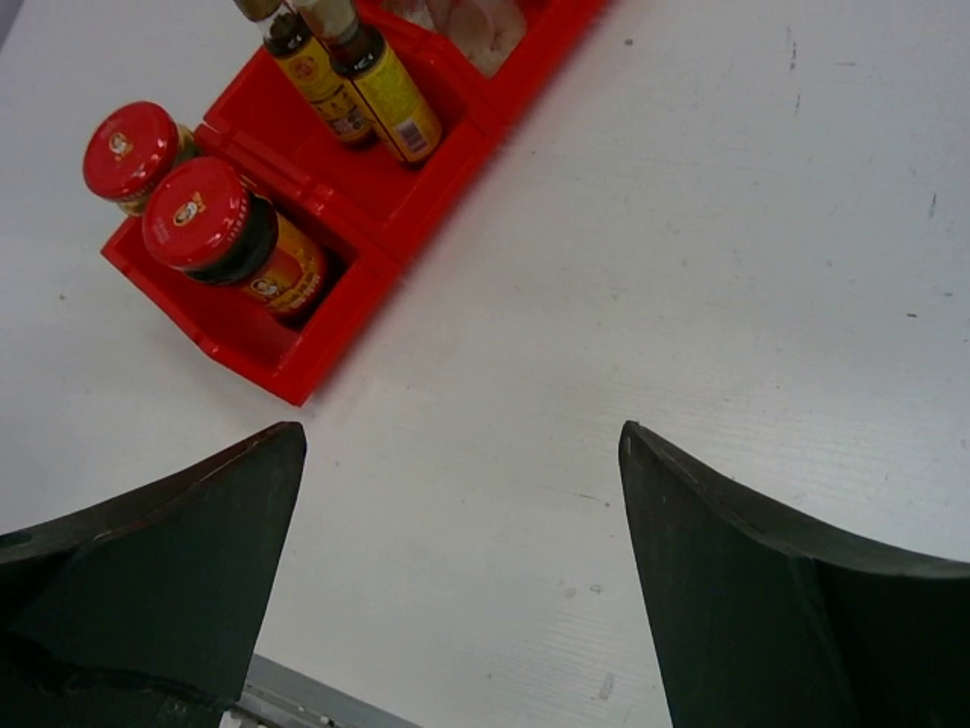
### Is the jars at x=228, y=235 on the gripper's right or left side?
Left.

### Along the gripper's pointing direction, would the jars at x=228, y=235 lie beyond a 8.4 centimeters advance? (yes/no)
Yes.

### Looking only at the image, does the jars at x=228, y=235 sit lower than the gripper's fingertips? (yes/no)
No.

